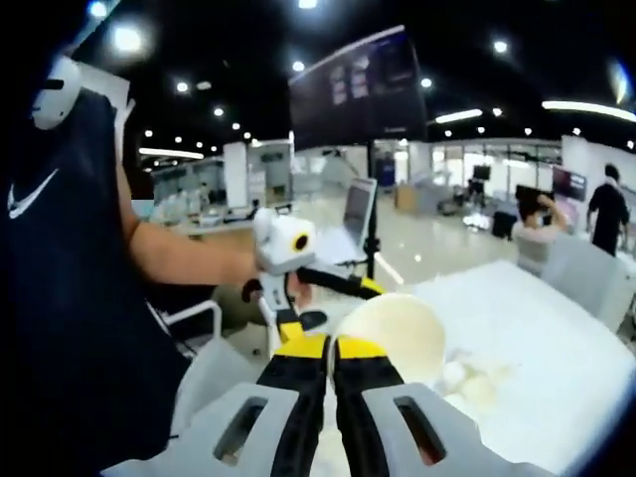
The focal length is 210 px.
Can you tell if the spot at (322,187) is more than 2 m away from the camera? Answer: Yep
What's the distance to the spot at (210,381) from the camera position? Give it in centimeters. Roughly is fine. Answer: 26 cm or so.
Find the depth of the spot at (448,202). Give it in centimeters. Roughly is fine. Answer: Estimated at 462 cm.
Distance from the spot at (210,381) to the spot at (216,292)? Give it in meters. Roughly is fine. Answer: 0.71 m or so.
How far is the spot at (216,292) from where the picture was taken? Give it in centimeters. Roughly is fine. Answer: I'd say 88 cm.
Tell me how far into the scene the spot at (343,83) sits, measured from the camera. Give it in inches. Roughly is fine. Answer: I'd estimate 21 in.
